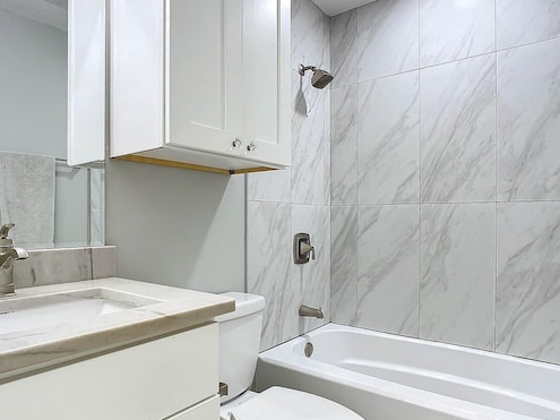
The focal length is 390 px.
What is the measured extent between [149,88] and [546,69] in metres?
1.84

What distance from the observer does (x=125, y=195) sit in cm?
135

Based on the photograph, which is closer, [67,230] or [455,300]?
[67,230]

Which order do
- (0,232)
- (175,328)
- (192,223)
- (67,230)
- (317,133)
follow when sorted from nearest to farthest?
(175,328)
(0,232)
(67,230)
(192,223)
(317,133)

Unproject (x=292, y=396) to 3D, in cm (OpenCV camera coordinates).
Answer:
(5, 72, 150)

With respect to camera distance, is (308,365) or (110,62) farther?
(308,365)

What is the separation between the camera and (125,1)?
4.12ft

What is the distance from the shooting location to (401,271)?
7.61ft

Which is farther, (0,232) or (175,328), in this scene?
(0,232)

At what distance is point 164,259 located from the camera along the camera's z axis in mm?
1497

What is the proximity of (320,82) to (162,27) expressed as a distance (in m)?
1.26

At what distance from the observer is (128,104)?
1.24 meters

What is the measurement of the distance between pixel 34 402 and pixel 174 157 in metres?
0.92

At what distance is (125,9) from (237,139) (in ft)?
1.78

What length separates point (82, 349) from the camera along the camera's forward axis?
0.62 m

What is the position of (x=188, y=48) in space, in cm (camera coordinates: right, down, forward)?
(-28, -48, 117)

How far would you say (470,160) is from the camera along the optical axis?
6.99 ft

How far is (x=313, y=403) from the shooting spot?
1.45 m

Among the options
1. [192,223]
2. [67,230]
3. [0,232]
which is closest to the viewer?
[0,232]

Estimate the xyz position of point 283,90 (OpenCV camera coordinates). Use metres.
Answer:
(0.01, -0.47, 1.55)

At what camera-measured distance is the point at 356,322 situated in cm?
247

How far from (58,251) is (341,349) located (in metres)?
1.75

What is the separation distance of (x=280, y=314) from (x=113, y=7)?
5.25 feet
